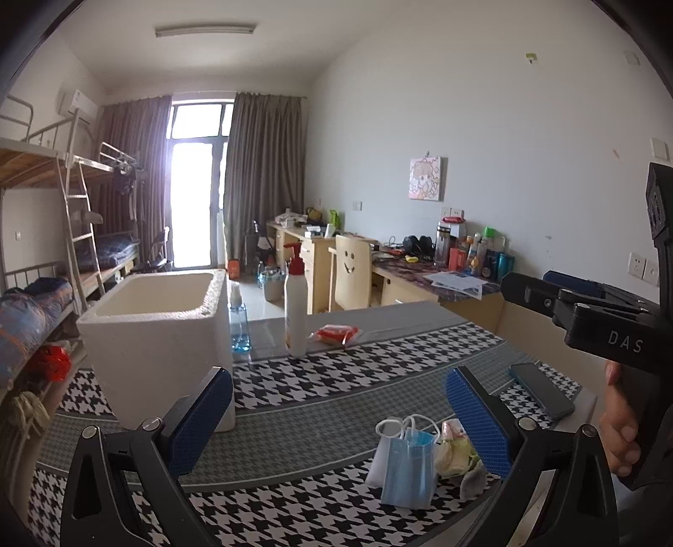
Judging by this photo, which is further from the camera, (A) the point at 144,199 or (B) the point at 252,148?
(B) the point at 252,148

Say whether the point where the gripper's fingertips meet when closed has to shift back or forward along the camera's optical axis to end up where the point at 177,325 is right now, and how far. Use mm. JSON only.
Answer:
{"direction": "forward", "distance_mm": 75}

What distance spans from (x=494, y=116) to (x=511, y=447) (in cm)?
156.2

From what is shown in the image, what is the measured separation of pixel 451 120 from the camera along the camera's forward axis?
1228 mm

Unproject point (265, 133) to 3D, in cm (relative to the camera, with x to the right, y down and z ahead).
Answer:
(-106.7, -231.5, 314.3)

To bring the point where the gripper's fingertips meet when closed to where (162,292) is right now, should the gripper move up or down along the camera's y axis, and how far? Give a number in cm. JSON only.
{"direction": "up", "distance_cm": 3.6}

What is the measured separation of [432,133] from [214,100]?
3281 mm

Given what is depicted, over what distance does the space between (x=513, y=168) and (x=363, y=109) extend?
5.552 ft

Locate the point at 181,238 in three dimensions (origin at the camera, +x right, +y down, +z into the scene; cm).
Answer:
(-229.9, -79.3, 322.4)

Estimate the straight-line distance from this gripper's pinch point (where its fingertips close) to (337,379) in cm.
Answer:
28.4

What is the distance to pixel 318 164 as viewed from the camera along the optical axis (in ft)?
10.130

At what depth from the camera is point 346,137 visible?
2.383m

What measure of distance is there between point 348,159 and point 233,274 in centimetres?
202.7

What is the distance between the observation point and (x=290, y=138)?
10.917 ft

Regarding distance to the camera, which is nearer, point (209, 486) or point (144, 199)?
point (209, 486)

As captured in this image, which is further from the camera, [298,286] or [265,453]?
[298,286]

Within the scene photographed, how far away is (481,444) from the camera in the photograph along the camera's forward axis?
0.230 ft

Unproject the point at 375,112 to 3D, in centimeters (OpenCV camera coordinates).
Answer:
(32.7, -161.2, 188.7)

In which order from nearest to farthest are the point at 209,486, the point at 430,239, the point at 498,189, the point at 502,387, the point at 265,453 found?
the point at 209,486 < the point at 265,453 < the point at 502,387 < the point at 498,189 < the point at 430,239

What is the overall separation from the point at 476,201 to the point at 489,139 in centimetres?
37.6

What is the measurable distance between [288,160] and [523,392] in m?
3.901

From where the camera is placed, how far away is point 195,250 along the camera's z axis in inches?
132.92

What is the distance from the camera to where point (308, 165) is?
3.437 m

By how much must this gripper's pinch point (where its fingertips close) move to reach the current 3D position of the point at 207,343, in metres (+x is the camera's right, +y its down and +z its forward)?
(-0.126, 0.014, 0.092)

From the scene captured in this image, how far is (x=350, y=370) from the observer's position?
0.421 metres

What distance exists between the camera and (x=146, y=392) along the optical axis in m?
0.212

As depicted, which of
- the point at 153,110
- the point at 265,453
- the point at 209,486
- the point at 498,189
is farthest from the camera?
the point at 153,110
